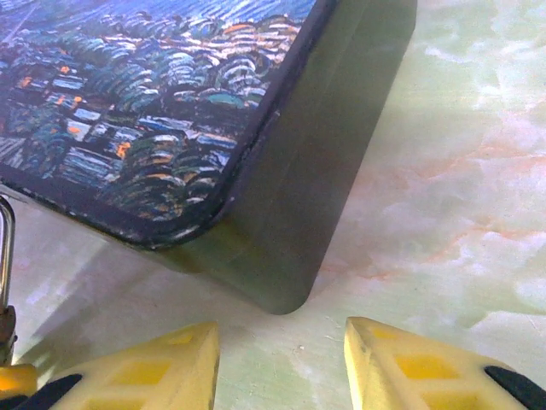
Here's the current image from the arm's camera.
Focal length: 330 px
1. Find the depth of pixel (x=339, y=151).
11.7 cm.
2. Which of pixel (x=87, y=126) and pixel (x=340, y=81) is at the front, depth-wise?
Pixel (x=87, y=126).
3. Could you tell me how far apart pixel (x=357, y=225) and pixel (x=50, y=131) really are?
10.8 cm.
